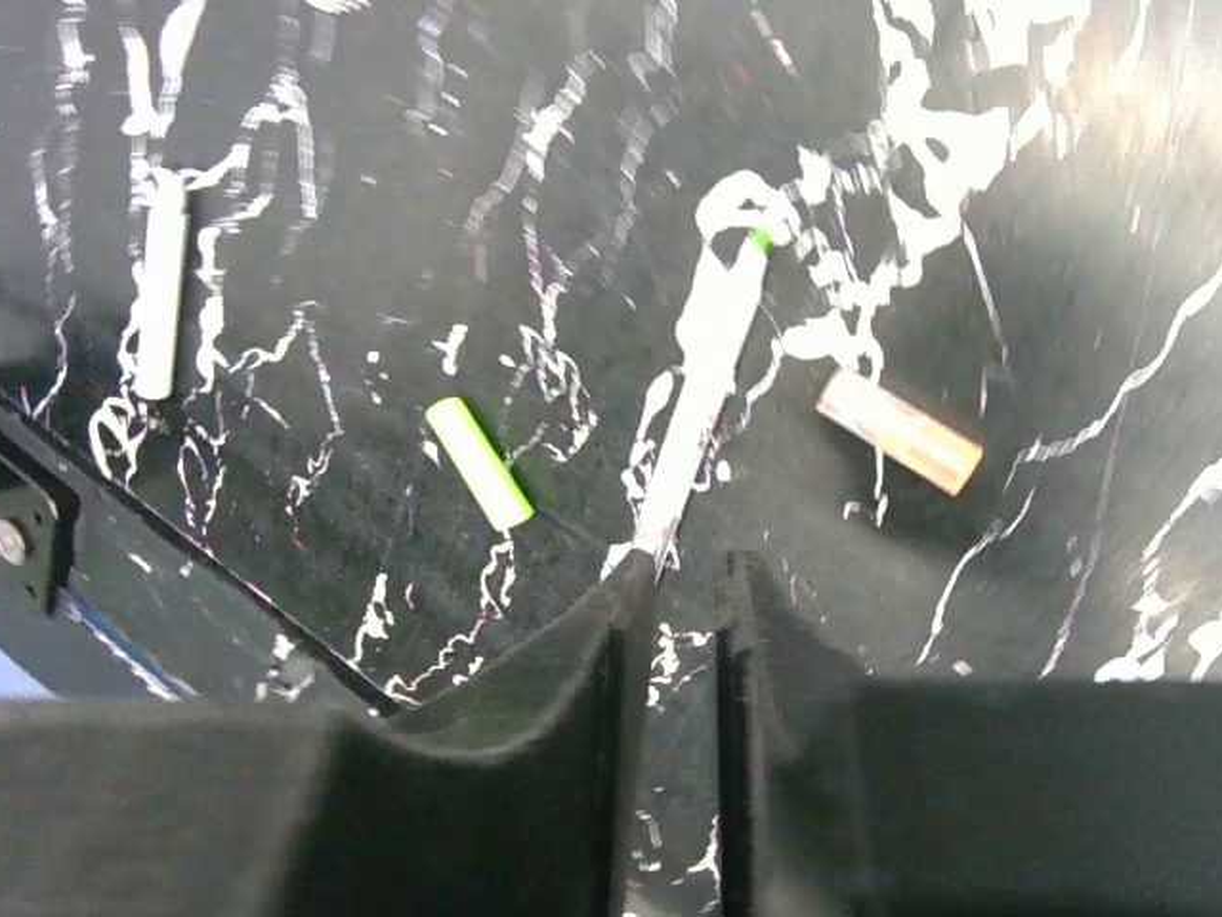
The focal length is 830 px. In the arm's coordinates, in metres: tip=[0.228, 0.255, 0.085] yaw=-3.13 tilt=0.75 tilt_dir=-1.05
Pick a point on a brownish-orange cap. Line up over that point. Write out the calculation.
Brownish-orange cap: pixel (900, 432)
Where the gripper would land: (805, 472)
Offset right in the picture ≈ 0.024 m
Offset up in the picture ≈ 0.013 m
Picture right, in the arm's axes = (cos(yaw), sin(yaw)) = (cos(-3.13), sin(-3.13)) = (-1.000, -0.012)
Picture up, in the arm's axes = (-sin(yaw), cos(yaw)) = (0.012, -1.000)
Move = offset right · picture right + offset up · picture up = 0.024 · (-1.000, -0.012) + 0.013 · (0.012, -1.000) = (-0.024, -0.013) m
Goal = tip + move = (0.228, 0.255) + (-0.024, -0.013) = (0.204, 0.242) m
Distance to move = √((-0.024)² + (-0.013)²) = 0.027 m
Lined up before the move (within 0.02 m)? 0.027 ≥ 0.02, so no
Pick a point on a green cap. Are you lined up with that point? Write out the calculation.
Green cap: pixel (478, 463)
Where the gripper would land: (805, 472)
Offset right in the picture ≈ -0.097 m
Offset up in the picture ≈ -0.005 m
Picture right, in the arm's axes = (cos(yaw), sin(yaw)) = (cos(-3.13), sin(-3.13)) = (-1.000, -0.012)
Picture up, in the arm's axes = (-sin(yaw), cos(yaw)) = (0.012, -1.000)
Move = offset right · picture right + offset up · picture up = -0.097 · (-1.000, -0.012) + (-0.005) · (0.012, -1.000) = (0.097, 0.006) m
Goal = tip + move = (0.228, 0.255) + (0.097, 0.006) = (0.325, 0.261) m
Distance to move = √(0.097² + 0.006²) = 0.097 m
Lined up (within 0.02 m)? 0.097 ≥ 0.02, so no
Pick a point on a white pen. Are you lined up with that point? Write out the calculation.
White pen: pixel (701, 383)
Where the gripper would land: (805, 472)
Offset right in the picture ≈ -0.029 m
Offset up in the picture ≈ 0.021 m
Picture right, in the arm's axes = (cos(yaw), sin(yaw)) = (cos(-3.13), sin(-3.13)) = (-1.000, -0.012)
Picture up, in the arm's axes = (-sin(yaw), cos(yaw)) = (0.012, -1.000)
Move = offset right · picture right + offset up · picture up = -0.029 · (-1.000, -0.012) + 0.021 · (0.012, -1.000) = (0.029, -0.021) m
Goal = tip + move = (0.228, 0.255) + (0.029, -0.021) = (0.257, 0.234) m
Distance to move = √(0.029² + (-0.021)²) = 0.036 m
Lined up (within 0.02 m)? 0.036 ≥ 0.02, so no
